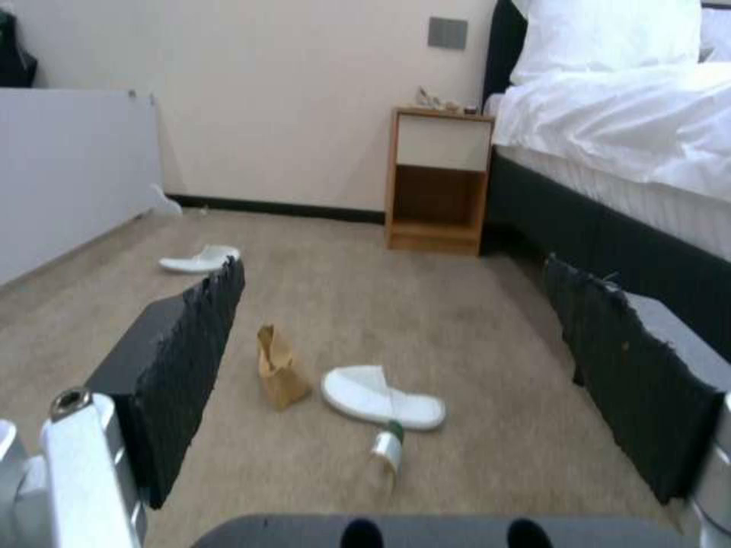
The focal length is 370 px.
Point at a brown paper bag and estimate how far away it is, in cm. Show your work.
Pixel: (285, 387)
Endpoints: (258, 333), (294, 402)
Size in pixels = √((294 - 258)² + (402 - 333)²) = 78 px
Actual size ≈ 16.1 cm
Depth = focal length · actual size / size in pixels = 370 · 16.1 / 78 = 76.4 cm
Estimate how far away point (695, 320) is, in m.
0.601
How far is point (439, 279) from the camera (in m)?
1.372
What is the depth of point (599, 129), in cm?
82.6
